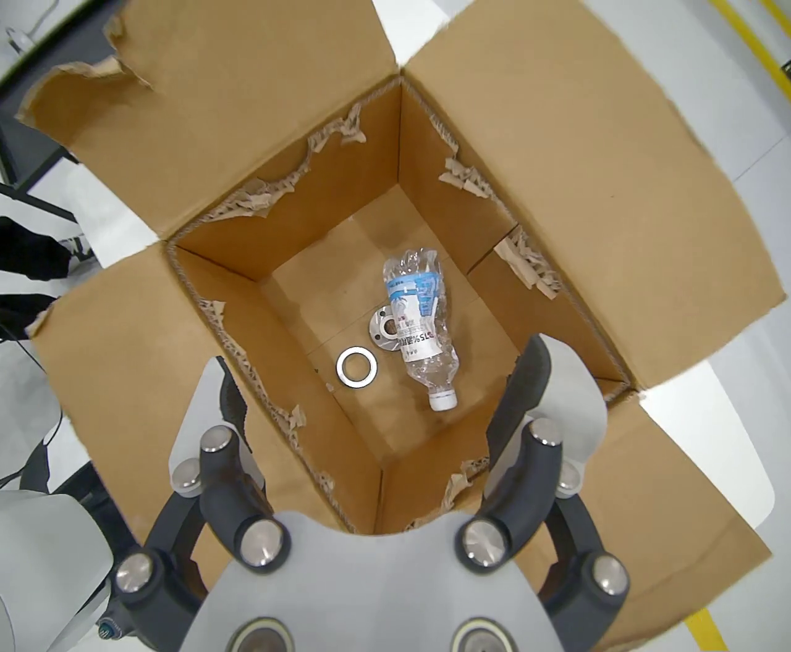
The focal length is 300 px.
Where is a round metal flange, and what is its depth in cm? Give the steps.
Pixel: (382, 328)
Edges: (377, 309), (386, 350)
Span in pixels = √((386 - 377)² + (350 - 309)²) = 42 px
True span ≈ 5.3 cm
Depth = focal length · true span / span in pixels = 300 · 5.3 / 42 = 37.9 cm
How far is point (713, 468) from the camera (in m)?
0.35
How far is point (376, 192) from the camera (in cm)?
37.0
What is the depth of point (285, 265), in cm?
38.5
